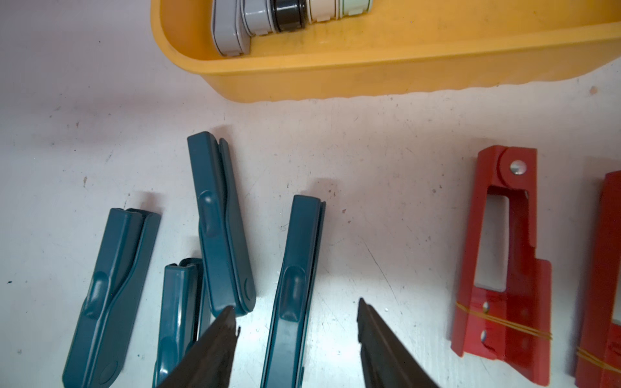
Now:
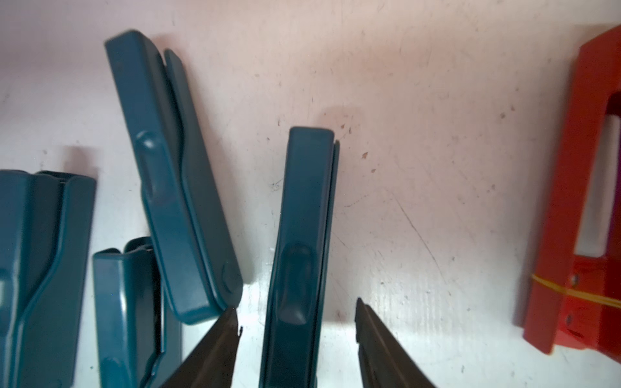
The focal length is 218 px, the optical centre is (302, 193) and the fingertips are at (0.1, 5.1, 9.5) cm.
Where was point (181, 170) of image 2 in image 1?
[225, 216]
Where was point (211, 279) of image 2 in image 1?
[238, 288]
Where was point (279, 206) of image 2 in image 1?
[284, 242]
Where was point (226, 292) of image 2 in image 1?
[246, 299]
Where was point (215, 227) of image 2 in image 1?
[242, 254]
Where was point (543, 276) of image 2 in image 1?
[460, 302]
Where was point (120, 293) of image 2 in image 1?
[180, 292]
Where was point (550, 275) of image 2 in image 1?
[464, 301]
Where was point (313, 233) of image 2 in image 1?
[305, 262]
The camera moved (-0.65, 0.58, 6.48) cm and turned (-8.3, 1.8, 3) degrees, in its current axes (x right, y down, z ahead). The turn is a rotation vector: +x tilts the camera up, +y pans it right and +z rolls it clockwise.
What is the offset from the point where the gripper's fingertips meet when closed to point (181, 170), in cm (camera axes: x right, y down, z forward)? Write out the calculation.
Match in image 1: (225, 216)
Lens distortion: small
Corrected for the turn = (225, 216) rotated by (8.3, -1.8, -3) degrees = (218, 189)
Parallax in x = 218 - 181 = 37 px
Pixels from centre = 218 - 302 = -84 px
Depth = (focal length * move right - pixels from centre * move ahead) / parallax = (218 * (-0.65) - (-84) * 6.48) / 37 = (-141.7 - (-544.32)) / 37 = 402.62 / 37 = 10.9 cm
Right of the camera = (x - centre x) * depth / focal length = (181 - 302) * 10.9 / 218 = -6.1 cm
Down from the camera = (y - centre y) * depth / focal length = (170 - 193) * 10.9 / 218 = -1.2 cm
From the fingertips = (right, down, depth) - fingertips = (-6.1, -1.2, 10.9) - (0.1, 5.1, 9.5) = (-6.2, -6.3, 1.4) cm
Would closing now pinch that exact spot? no
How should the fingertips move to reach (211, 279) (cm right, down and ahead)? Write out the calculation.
Match in image 1: (238, 288)
Lens distortion: small
Corrected for the turn = (238, 288) rotated by (8.3, -1.8, -3) degrees = (238, 256)
Parallax in x = 238 - 211 = 27 px
Pixels from centre = 238 - 302 = -64 px
Depth = (focal length * move right - pixels from centre * move ahead) / parallax = (218 * (-0.65) - (-64) * 6.48) / 27 = (-141.7 - (-414.72)) / 27 = 273.02 / 27 = 10.1 cm
Right of the camera ≈ -4.2 cm
Down from the camera ≈ 3.7 cm
From the fingertips = (right, down, depth) - fingertips = (-4.2, 3.7, 10.1) - (0.1, 5.1, 9.5) = (-4.3, -1.4, 0.6) cm
Would closing now pinch that exact spot? maybe
